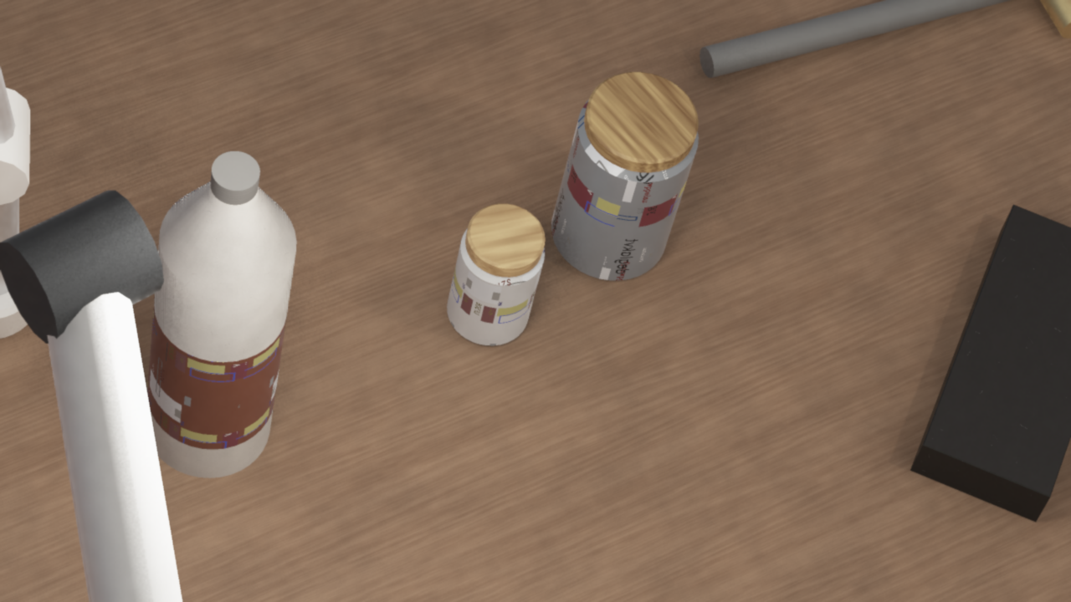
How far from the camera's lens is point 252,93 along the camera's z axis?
235.2cm

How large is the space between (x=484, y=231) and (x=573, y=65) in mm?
270

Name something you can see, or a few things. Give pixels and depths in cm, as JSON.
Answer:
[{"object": "bottle", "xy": [219, 321], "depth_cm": 199.8}, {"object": "box", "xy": [1009, 375], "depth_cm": 226.5}]

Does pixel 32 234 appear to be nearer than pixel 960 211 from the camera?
Yes

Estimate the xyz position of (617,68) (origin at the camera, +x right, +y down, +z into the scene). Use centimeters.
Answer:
(6.3, -18.1, 241.5)

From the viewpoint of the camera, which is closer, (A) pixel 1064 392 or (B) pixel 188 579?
(B) pixel 188 579

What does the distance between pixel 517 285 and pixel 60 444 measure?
337 millimetres

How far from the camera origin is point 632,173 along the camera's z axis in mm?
2192

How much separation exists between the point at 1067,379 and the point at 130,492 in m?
0.908

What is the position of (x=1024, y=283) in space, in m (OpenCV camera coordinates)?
(0.363, -0.013, 2.312)

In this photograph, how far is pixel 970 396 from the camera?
7.383 feet

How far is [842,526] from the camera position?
222.1 centimetres

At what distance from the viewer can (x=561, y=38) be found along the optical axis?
2.423 metres

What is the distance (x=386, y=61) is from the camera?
2387mm

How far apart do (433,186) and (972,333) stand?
0.415 metres

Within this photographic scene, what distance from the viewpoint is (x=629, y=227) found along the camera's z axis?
2.241 metres

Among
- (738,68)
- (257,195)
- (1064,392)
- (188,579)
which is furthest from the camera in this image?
(738,68)

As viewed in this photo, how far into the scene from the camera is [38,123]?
230.9cm
